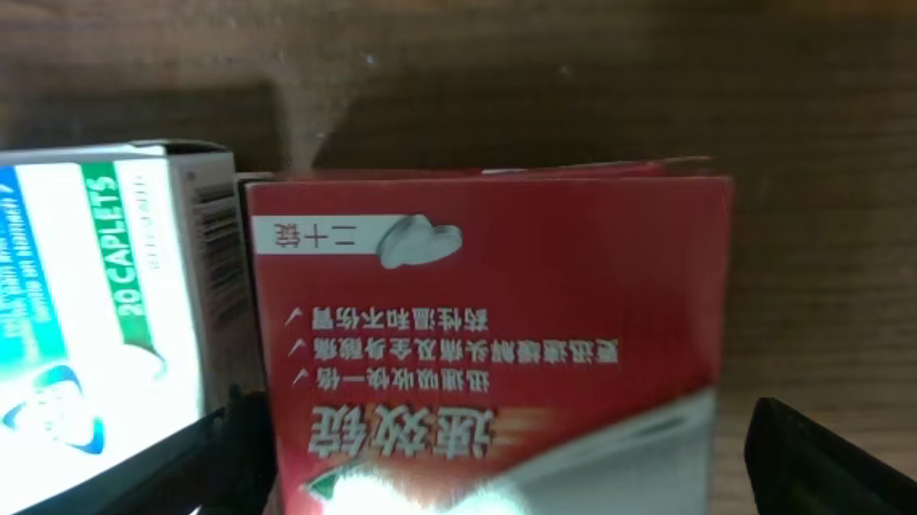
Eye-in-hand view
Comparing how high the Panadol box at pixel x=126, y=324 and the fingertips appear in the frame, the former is higher.
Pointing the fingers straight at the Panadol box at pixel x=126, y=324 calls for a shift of 6 centimeters left and 2 centimeters up.
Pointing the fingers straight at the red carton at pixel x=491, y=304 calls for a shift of 0 centimeters left and 3 centimeters up.
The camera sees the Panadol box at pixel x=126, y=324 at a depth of 8 centimeters.
